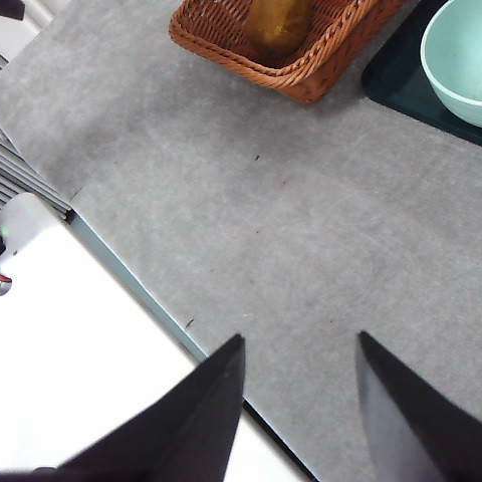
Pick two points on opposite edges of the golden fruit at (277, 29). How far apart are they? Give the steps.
Actual size ≈ 5.9 cm
Edges: (244, 29), (307, 29)
Size in pixels = 307 − 244 = 63 px
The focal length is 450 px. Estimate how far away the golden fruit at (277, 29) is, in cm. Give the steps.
Depth = focal length × actual size ÷ size in pixels = 450 × 5.9 ÷ 63 = 42.1 cm
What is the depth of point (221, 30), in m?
0.466
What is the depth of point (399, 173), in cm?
35.0
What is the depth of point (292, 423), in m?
0.298
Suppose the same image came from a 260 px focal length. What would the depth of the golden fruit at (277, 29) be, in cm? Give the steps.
Depth = focal length × actual size ÷ size in pixels = 260 × 5.9 ÷ 63 = 24.3 cm
